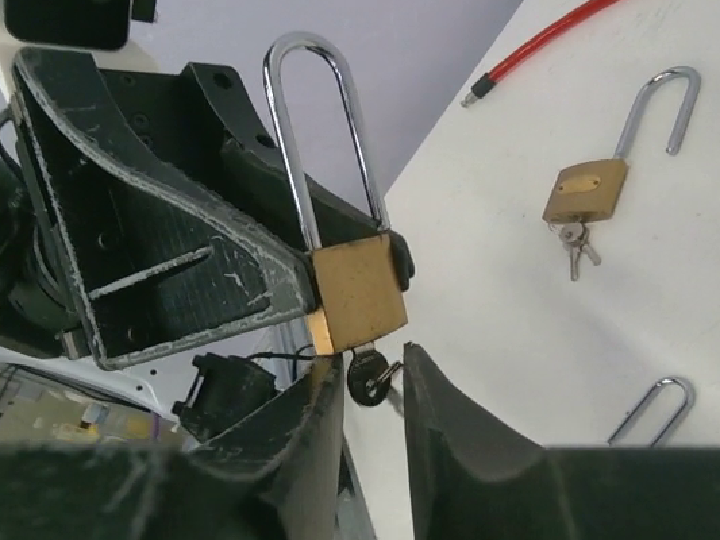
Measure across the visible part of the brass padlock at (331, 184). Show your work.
Actual size ≈ 7.5 cm
Endpoints: (303, 32), (361, 344)
Size in pixels = √((361 − 303)² + (344 − 32)²) = 317 px
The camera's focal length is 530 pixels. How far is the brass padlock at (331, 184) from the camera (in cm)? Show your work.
Depth = focal length × actual size / size in pixels = 530 × 7.5 / 317 = 12.5 cm
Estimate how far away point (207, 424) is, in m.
0.479
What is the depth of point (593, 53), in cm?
48.4
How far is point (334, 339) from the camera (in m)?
0.128
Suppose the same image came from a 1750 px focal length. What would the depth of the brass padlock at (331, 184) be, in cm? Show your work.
Depth = focal length × actual size / size in pixels = 1750 × 7.5 / 317 = 41.4 cm
